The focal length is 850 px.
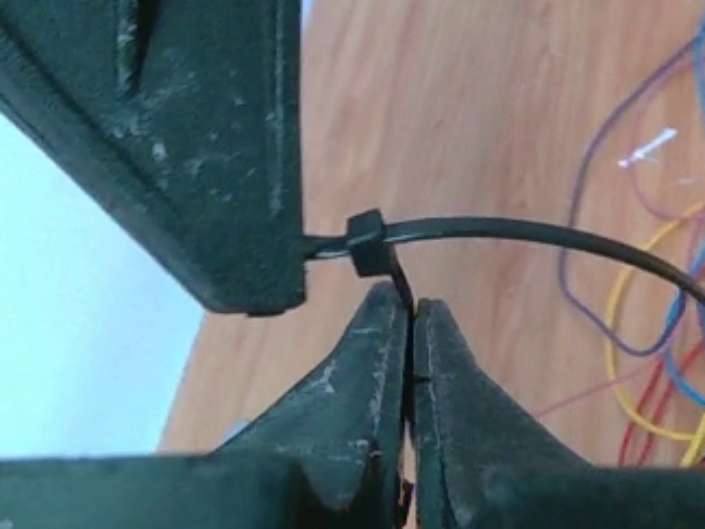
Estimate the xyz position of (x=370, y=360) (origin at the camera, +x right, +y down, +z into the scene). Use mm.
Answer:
(2, 12, 110)

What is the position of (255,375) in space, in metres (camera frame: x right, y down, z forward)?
(-0.057, 0.066, 0.519)

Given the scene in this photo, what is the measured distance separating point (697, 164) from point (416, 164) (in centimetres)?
19.8

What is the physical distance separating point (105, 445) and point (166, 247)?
0.531 m

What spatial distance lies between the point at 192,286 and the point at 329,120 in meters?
0.492

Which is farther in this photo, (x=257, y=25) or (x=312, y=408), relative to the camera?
(x=257, y=25)

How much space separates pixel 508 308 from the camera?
34.1 centimetres

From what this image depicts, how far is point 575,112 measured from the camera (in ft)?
1.176

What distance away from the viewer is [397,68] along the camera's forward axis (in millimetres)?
541

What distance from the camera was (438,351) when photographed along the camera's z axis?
0.373 feet

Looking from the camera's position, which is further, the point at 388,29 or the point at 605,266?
the point at 388,29

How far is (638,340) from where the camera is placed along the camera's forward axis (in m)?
0.275

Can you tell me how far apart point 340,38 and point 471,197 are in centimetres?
30.6

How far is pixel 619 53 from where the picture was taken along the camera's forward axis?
1.147 feet

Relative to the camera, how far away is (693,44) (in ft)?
1.025

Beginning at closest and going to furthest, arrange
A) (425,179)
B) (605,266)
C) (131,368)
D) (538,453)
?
(538,453)
(605,266)
(425,179)
(131,368)

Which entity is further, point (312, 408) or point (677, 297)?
point (677, 297)

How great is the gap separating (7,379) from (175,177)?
1.706 ft

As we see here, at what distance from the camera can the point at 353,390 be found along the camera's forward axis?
0.100m

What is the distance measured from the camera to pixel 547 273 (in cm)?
33.0

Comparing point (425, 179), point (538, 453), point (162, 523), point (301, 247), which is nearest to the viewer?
point (162, 523)

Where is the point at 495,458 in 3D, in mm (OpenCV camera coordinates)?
(13, 18, 79)
